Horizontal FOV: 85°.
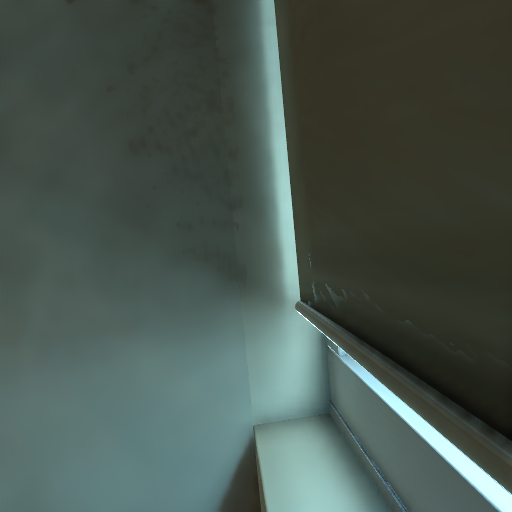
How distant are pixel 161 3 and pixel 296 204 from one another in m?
0.310

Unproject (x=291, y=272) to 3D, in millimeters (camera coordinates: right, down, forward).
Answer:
(48, 22, 377)

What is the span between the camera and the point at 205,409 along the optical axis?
0.368 metres

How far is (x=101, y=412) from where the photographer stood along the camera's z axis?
0.354 metres

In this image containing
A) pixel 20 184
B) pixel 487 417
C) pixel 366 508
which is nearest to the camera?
pixel 487 417

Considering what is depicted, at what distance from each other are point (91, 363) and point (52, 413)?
0.077 m

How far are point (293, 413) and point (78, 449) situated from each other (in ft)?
0.915

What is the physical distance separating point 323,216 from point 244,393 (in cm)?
26.5

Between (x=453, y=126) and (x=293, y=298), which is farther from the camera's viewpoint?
(x=293, y=298)

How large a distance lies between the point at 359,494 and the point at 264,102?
0.447 meters

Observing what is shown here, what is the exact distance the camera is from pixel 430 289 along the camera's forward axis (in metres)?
0.122

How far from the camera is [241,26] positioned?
363 millimetres

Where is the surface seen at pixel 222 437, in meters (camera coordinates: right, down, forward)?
(-0.045, 0.242, 0.371)

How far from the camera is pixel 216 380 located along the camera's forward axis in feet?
1.211

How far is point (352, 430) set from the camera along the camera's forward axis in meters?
0.320

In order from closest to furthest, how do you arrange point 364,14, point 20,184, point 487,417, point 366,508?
point 487,417
point 364,14
point 366,508
point 20,184

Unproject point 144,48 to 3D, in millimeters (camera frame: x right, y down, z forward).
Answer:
(-141, -262, 351)

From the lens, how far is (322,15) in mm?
206

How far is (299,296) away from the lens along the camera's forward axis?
1.242ft

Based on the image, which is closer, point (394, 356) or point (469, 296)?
point (469, 296)

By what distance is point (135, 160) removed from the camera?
1.157 ft

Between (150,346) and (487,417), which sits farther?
(150,346)

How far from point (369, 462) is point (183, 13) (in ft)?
1.832
